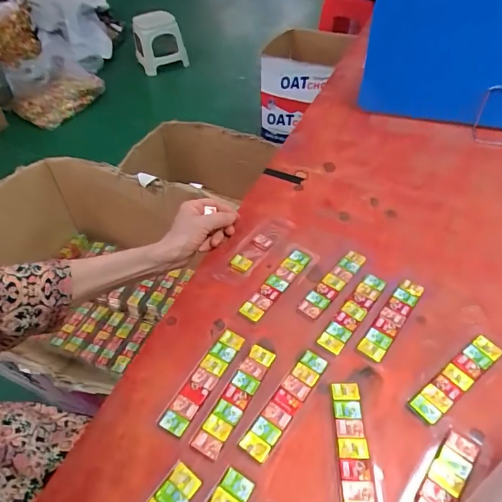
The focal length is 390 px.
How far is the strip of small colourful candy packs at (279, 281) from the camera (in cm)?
47.7
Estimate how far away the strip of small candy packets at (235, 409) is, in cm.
38.5
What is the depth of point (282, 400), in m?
0.376
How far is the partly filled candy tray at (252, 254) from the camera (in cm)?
52.7
